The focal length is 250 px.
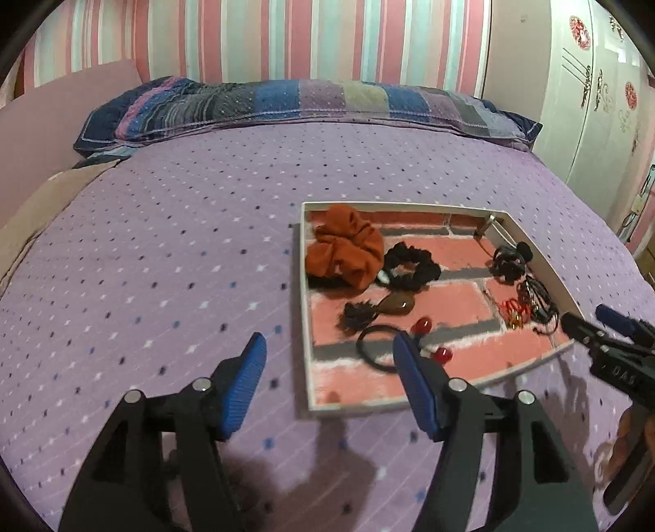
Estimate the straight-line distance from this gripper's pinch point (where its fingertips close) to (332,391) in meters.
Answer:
0.080

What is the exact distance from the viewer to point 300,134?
65.7cm

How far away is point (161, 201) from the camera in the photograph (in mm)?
390

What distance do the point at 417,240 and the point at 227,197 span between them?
30.3 cm

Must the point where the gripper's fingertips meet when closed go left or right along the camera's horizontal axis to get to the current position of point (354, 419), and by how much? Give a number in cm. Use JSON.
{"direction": "right", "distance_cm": 2.0}

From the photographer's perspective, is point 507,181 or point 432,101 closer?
point 507,181

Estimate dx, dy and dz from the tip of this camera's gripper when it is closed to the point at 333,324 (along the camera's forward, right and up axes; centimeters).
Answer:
(9.4, 0.5, -1.6)

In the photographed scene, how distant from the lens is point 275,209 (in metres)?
0.356

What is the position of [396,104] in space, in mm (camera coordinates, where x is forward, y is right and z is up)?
(776, 256, 614)

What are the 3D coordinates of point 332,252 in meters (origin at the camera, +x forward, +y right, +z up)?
(0.235, 0.004, 0.015)

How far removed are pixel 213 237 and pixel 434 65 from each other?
1634mm

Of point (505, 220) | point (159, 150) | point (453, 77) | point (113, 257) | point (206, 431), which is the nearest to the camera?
point (206, 431)

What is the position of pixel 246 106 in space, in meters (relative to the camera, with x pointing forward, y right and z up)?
(0.743, -0.294, 0.587)

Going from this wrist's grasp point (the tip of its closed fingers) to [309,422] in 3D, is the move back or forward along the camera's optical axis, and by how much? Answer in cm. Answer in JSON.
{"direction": "forward", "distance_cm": 3.1}

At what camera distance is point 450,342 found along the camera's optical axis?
0.695 feet

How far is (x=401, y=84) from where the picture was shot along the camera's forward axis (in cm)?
118.5

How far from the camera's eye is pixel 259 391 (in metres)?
0.178

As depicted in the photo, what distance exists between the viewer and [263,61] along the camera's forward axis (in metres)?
1.064

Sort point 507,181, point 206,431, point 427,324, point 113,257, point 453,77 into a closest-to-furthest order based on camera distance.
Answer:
1. point 206,431
2. point 427,324
3. point 113,257
4. point 507,181
5. point 453,77

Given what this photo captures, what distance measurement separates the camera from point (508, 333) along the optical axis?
0.216 metres

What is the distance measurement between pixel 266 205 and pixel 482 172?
21.47 inches

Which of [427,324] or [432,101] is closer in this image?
[427,324]

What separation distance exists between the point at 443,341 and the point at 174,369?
9.73 inches

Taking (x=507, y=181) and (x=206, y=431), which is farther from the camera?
(x=507, y=181)

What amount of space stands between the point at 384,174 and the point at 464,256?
0.239 metres

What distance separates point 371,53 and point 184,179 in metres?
1.340

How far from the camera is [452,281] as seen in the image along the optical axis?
10.51 inches
